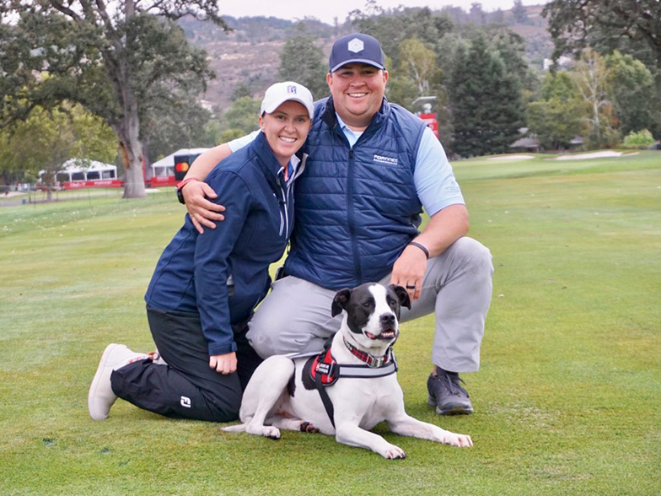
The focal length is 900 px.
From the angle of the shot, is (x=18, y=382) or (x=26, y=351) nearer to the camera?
(x=18, y=382)

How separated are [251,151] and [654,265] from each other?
6951 millimetres

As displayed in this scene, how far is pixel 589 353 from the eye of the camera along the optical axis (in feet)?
19.4

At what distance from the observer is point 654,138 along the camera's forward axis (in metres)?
73.3

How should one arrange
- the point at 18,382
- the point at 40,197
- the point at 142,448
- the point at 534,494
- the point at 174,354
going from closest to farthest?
the point at 534,494
the point at 142,448
the point at 174,354
the point at 18,382
the point at 40,197

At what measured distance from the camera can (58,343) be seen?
7158 mm

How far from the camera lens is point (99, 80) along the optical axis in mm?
45989

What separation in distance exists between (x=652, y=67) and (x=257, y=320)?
3039 inches

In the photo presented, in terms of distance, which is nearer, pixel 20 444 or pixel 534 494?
pixel 534 494

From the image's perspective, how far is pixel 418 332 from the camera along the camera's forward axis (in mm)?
7094

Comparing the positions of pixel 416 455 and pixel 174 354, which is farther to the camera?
pixel 174 354

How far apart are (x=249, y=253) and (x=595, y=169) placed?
34748 millimetres

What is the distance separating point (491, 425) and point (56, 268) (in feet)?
33.6

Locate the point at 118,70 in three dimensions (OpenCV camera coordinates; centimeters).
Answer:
(-1067, -893, 4533)

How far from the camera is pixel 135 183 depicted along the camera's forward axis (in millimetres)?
48678

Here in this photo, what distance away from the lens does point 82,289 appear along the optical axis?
10.6 metres

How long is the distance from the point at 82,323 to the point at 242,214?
406 centimetres

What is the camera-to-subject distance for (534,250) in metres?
12.2

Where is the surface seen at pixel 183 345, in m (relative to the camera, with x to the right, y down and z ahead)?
(-0.79, 0.52, 4.84)

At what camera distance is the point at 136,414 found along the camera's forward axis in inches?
199

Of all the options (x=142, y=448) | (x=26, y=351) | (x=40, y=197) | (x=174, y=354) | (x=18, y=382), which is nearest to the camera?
(x=142, y=448)

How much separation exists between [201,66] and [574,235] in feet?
108

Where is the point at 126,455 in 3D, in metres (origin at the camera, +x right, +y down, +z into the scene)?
(-0.90, 0.92, 3.99)
